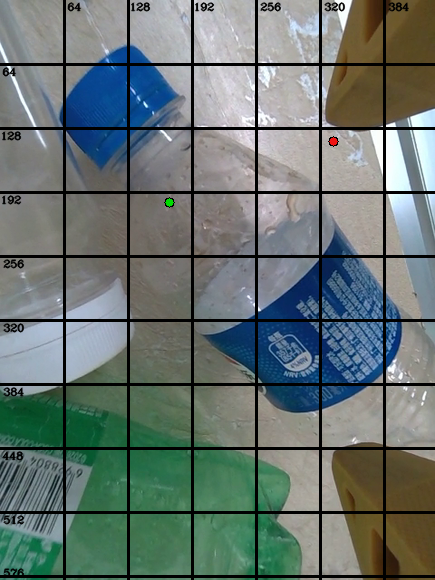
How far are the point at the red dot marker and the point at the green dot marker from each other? 9.3 cm
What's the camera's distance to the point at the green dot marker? 10.0 cm
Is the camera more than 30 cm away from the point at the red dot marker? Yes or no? no
